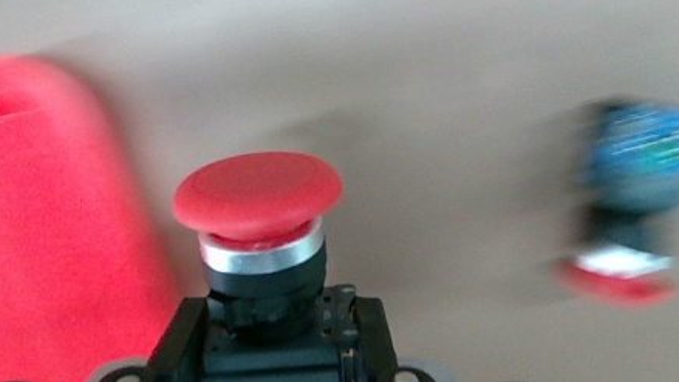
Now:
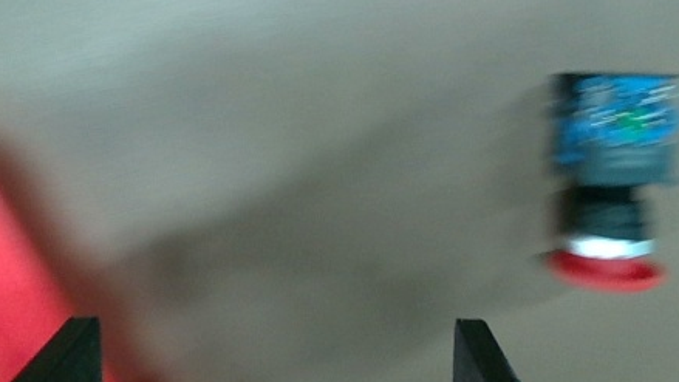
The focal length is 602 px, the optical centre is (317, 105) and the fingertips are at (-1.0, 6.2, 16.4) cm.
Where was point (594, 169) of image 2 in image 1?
[609, 193]
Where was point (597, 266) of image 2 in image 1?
[598, 280]
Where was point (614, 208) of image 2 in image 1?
[621, 230]
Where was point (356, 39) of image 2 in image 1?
[418, 41]
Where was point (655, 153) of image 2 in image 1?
[666, 186]
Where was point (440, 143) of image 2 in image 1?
[475, 147]
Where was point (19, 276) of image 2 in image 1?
[87, 204]
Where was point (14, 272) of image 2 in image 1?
[83, 201]
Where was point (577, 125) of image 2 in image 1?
[600, 151]
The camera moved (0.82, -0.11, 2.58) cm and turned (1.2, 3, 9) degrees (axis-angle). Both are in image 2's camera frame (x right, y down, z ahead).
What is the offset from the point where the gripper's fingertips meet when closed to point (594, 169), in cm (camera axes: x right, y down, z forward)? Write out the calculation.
Match in image 1: (609, 193)
Lens distortion: small, but the parallax is too slight for a reliable depth
Depth by eye ≈ 20.7 cm
Right of the camera = (x - centre x) × depth / focal length = (594 - 317) × 20.7 / 602 = 9.5 cm
Down from the camera = (y - centre y) × depth / focal length = (169 - 105) × 20.7 / 602 = 2.2 cm
Offset = (right, down, depth) - fingertips = (9.5, 2.2, 20.7) - (-1.0, 6.2, 16.4) = (10.5, -4.0, 4.3) cm
Between the fingers? no
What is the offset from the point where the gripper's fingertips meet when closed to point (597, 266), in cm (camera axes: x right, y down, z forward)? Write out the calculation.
Match in image 1: (598, 280)
Lens distortion: small
Corrected for the turn = (598, 280) rotated by (-1.2, -3, -9) degrees = (586, 246)
Parallax in y = 246 - 266 = -20 px
Pixels from centre = 246 - 105 = 141 px
Depth = (focal length × move down - pixels from centre × move ahead) / parallax = (602 × (-0.11) - 141 × 2.58) / (-20) = (-66.22 - 363.78) / (-20) = -430 / (-20) = 21.5 cm
Right of the camera = (x - centre x) × depth / focal length = (597 - 317) × 21.5 / 602 = 10.0 cm
Down from the camera = (y - centre y) × depth / focal length = (266 - 105) × 21.5 / 602 = 5.8 cm
Offset = (right, down, depth) - fingertips = (10.0, 5.8, 21.5) - (-1.0, 6.2, 16.4) = (11.0, -0.4, 5.1) cm
Between the fingers? no
